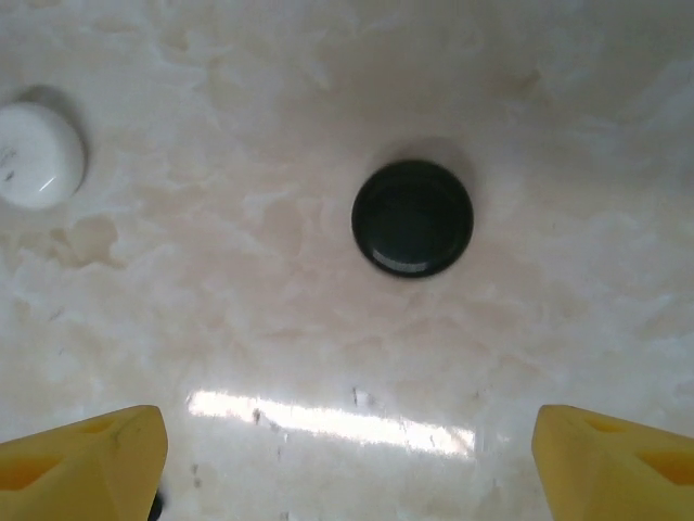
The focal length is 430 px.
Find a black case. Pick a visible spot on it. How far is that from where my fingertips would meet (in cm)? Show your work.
Where the fingertips would meet: pixel (350, 426), depth ≈ 9.3 cm
Black case: pixel (413, 218), depth ≈ 16.8 cm
Forward = object depth − fingertip depth = 16.8 − 9.3 = 7.5 cm
Right of the fingertips ≈ 2.6 cm
Down from the fingertips ≈ -5.4 cm
Total distance = √(forward² + right² + down²) = √(7.5² + 2.6² + (-5.4)²) = 9.6 cm
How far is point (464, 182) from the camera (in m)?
0.180
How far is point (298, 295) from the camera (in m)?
0.201
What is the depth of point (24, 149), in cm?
19.4
